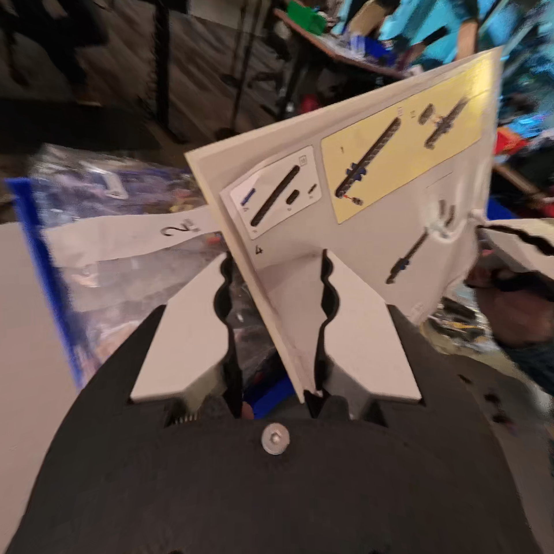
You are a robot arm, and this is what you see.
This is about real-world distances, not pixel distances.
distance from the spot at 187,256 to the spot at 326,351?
0.5 ft
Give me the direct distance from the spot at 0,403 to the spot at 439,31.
13.9 ft
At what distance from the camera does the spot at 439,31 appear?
8.5 ft
